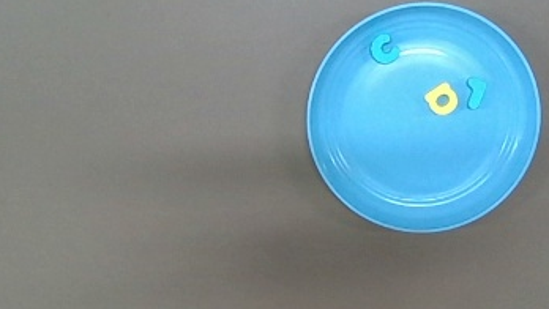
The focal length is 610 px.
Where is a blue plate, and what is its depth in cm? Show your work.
Position in the image: (423, 107)
Opposite edges: (306, 117), (540, 117)
Size in pixels = 540 − 306 = 234 px
Actual size ≈ 19.6 cm
Distance from the camera = focal length × actual size / size in pixels = 610 × 19.6 / 234 = 51.1 cm
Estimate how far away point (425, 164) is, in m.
0.541
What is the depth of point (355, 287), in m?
0.571
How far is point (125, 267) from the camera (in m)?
0.572
